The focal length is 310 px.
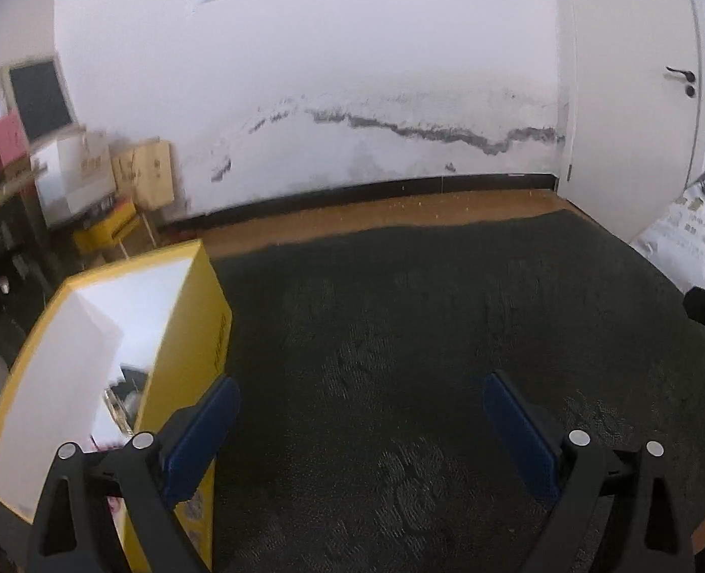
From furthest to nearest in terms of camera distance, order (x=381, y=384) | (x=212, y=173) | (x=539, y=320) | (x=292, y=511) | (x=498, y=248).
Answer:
(x=212, y=173), (x=498, y=248), (x=539, y=320), (x=381, y=384), (x=292, y=511)

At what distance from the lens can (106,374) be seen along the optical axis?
0.300 meters

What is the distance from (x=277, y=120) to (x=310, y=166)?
298 mm

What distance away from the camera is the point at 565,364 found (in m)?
0.260

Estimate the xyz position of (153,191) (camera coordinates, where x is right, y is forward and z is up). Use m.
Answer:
(-0.993, 1.267, 0.473)

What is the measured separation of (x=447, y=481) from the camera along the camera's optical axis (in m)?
0.197

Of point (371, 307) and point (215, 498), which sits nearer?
point (215, 498)

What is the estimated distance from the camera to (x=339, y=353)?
1.021ft

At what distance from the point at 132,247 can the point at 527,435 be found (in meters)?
1.543

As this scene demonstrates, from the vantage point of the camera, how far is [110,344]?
340 mm

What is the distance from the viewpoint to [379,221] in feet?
4.801

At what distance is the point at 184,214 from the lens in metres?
1.551

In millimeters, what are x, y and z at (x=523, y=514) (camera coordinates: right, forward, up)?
(129, 160, -173)

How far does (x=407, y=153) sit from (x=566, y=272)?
4.347ft

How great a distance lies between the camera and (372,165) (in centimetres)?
153.4

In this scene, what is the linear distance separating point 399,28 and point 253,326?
1511 millimetres

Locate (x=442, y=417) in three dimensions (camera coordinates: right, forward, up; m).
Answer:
(0.077, 0.243, -0.113)

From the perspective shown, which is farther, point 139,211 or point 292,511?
point 139,211

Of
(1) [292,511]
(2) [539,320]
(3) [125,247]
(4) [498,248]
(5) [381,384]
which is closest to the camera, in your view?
(1) [292,511]

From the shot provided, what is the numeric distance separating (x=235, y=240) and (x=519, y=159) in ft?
5.466

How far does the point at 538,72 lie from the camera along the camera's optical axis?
120.2 cm

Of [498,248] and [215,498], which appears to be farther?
[498,248]

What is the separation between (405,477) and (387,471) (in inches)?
0.62
